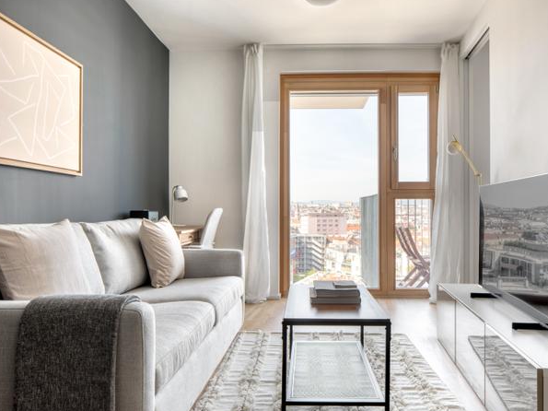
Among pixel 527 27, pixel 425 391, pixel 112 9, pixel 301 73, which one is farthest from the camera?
pixel 301 73

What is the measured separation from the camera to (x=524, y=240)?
7.05ft

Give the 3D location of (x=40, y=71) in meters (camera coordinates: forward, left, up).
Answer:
(2.48, 1.33, 0.76)

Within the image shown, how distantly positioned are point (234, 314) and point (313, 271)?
1.88m

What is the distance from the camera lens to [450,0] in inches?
138

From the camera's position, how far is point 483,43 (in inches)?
153

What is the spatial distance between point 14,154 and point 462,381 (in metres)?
2.71

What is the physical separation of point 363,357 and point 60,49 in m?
2.61

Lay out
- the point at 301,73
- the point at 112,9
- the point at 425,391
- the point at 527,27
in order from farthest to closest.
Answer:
the point at 301,73 → the point at 112,9 → the point at 527,27 → the point at 425,391

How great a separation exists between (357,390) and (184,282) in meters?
1.48

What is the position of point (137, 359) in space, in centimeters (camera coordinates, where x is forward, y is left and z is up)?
(136, 43, -49)

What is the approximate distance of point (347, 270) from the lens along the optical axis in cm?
470

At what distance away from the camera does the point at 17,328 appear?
140 cm

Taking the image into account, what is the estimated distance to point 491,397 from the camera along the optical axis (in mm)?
1894

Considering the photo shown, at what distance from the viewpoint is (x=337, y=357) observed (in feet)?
7.70

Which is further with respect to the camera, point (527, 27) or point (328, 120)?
point (328, 120)

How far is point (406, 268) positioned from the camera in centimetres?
456

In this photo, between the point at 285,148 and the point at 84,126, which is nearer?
the point at 84,126

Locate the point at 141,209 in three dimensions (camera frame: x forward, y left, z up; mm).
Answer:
(3966, 1218, -38)

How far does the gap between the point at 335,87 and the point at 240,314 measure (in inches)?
106

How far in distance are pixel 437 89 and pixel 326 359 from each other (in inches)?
133

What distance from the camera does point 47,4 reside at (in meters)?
2.59

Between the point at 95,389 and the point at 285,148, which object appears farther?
the point at 285,148
